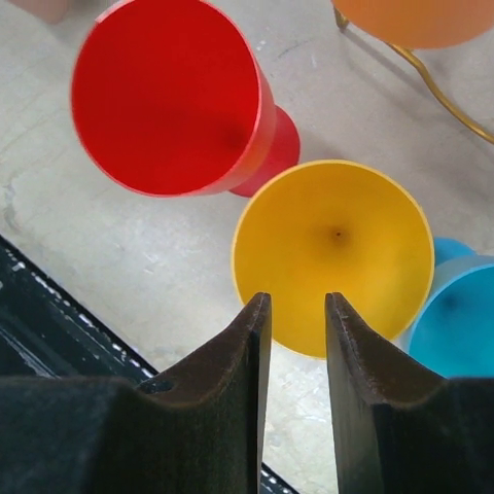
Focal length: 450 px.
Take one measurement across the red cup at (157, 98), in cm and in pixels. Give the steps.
Physical span ≈ 8.5 cm
Edges: (71, 98), (272, 98)
Span in pixels = 272 - 71 = 201 px
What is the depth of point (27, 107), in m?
0.365
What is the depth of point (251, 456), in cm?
10.0
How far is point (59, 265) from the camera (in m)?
0.379
